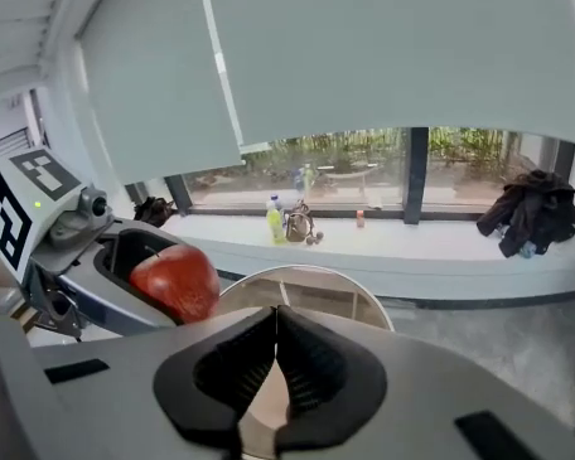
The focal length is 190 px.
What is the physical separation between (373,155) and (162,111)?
4.810ft

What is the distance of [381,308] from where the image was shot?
1.913 feet

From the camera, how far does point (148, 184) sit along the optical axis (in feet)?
6.74

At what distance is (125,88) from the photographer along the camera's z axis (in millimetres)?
1027

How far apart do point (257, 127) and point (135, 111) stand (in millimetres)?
1191

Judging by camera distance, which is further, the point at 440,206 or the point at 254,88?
the point at 440,206

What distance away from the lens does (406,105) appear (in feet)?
2.15

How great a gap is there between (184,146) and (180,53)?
0.62 metres

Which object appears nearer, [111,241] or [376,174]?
[111,241]

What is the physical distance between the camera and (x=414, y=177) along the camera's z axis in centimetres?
85.1

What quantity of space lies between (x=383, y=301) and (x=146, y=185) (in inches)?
110.14

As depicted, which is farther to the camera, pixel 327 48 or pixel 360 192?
pixel 360 192

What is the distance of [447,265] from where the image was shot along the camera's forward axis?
2.547 ft

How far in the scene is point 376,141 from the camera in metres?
0.95

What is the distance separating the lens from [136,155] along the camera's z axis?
1408 mm

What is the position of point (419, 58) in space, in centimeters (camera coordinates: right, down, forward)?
(56.1, -68.5, 52.3)

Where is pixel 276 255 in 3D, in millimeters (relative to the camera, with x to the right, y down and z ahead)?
(-62, 148, 1111)
